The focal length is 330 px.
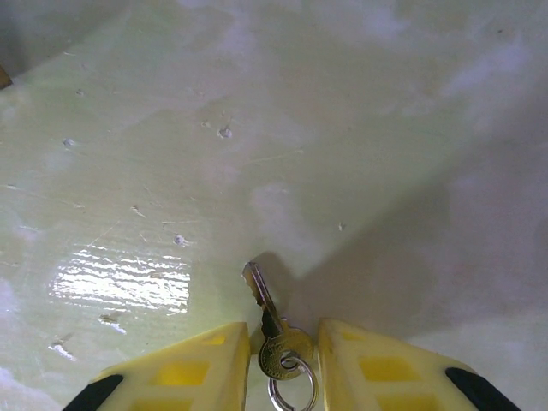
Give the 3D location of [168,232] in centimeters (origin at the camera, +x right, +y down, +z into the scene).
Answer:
(-2.9, 0.7, 9.1)

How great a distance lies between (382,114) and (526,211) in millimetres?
46

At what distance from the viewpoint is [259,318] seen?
0.093m

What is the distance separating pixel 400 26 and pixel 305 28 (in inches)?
0.93

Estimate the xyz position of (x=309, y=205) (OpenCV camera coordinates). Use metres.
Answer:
(0.009, 0.000, 0.089)

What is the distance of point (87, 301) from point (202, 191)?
0.047 m

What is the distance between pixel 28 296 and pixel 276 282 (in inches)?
2.81

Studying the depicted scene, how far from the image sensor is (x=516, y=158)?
85mm

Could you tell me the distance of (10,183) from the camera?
0.091 metres

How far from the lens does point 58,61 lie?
86mm

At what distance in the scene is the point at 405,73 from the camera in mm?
83

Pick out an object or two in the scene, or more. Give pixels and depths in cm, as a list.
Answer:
- key [265, 321]: 9.2 cm

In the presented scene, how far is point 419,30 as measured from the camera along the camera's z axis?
0.082 metres

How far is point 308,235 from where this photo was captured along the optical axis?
0.294 ft

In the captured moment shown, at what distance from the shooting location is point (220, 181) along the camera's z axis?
0.089m
